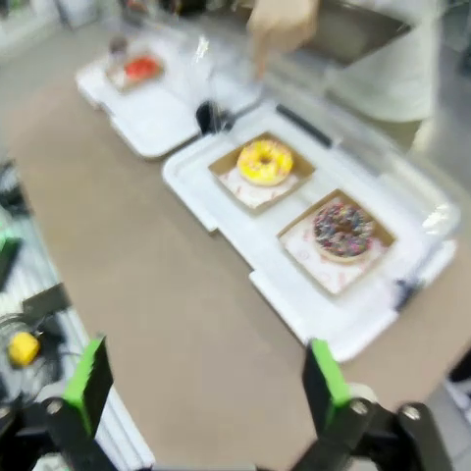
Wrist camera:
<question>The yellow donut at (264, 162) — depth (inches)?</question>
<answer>23.8 in, roughly.</answer>
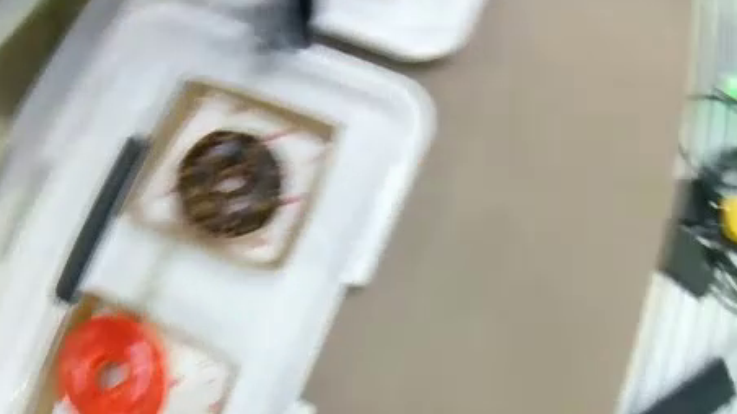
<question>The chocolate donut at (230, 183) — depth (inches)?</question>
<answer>18.1 in, roughly.</answer>
